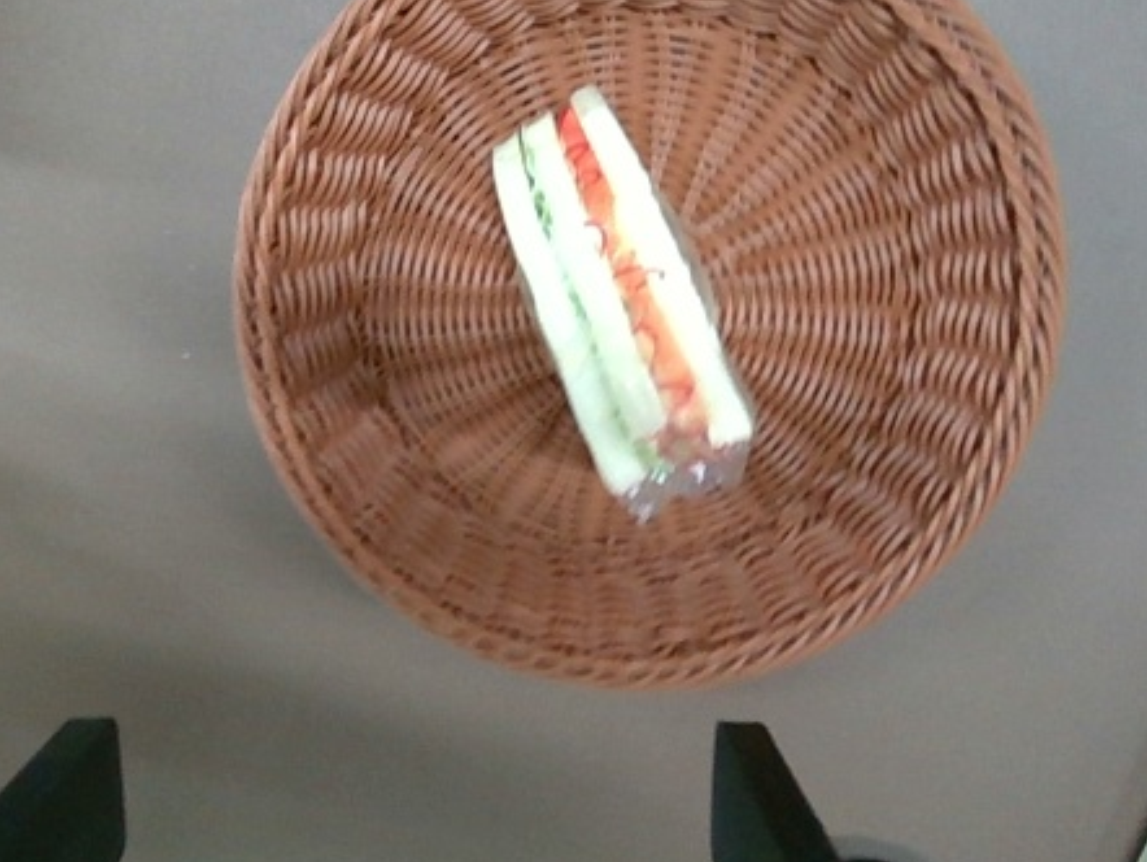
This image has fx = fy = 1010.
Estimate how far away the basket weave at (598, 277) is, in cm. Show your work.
Physical size ≈ 28.8 cm
Opposite edges: (237, 277), (1060, 277)
Size in pixels = 1060 − 237 = 823 px
Distance from the camera = focal length × physical size / size in pixels = 1010 × 28.8 / 823 = 35.3 cm
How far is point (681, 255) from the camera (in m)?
0.321
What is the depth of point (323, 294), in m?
0.393
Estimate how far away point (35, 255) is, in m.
0.429
